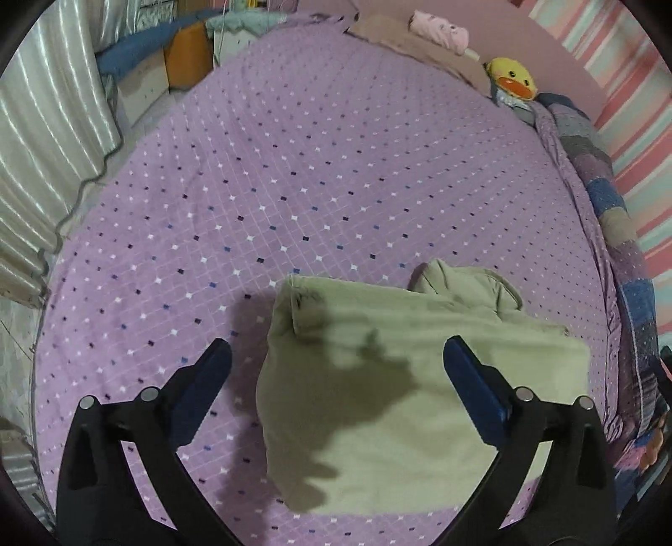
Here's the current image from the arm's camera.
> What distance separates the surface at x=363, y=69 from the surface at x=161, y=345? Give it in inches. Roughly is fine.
33 inches
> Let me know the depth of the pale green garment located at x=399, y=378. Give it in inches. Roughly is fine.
10 inches
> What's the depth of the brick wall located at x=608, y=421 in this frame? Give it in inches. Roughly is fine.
There isn't a brick wall in this view.
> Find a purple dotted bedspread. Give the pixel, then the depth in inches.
x=294, y=189, 15 inches
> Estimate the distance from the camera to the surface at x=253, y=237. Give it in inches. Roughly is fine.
13 inches
